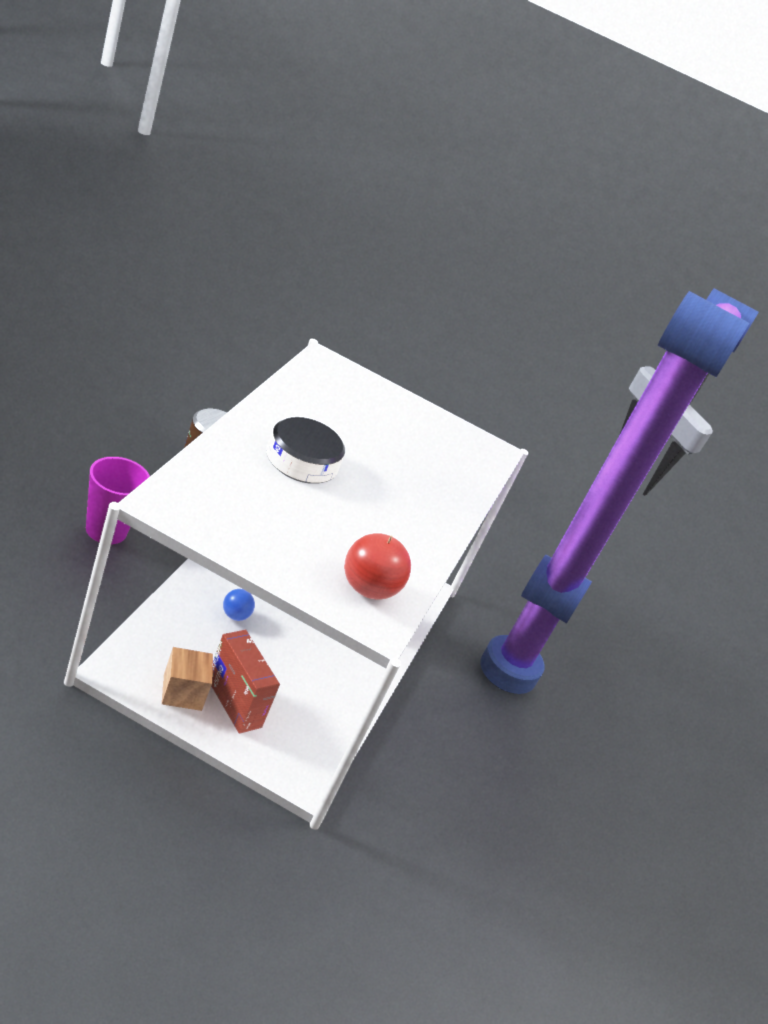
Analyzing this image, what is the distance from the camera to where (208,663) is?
1.276 metres

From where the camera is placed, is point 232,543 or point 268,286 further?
point 268,286

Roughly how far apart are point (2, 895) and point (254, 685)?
12.87 inches

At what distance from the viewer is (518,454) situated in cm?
146.3

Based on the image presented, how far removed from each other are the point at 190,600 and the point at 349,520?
11.48 inches

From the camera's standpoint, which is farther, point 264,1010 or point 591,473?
point 591,473

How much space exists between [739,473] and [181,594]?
1.269 metres

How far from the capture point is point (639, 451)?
1235mm

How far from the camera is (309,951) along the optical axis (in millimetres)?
1110

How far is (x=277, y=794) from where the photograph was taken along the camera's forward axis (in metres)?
1.227

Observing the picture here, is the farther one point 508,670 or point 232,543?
point 508,670

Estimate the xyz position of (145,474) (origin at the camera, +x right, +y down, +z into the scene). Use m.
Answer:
(-0.305, -0.048, 1.448)

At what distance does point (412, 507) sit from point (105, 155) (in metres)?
1.450

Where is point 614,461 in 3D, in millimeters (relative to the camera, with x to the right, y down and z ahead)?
(257, -56, 1264)

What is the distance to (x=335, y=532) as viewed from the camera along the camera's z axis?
3.952ft

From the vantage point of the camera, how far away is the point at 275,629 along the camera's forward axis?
1.424m

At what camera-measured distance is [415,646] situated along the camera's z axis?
148.9 cm

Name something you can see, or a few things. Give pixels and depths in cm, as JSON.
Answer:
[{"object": "can", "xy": [305, 450], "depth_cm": 124.1}, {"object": "box", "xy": [243, 681], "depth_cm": 125.1}]
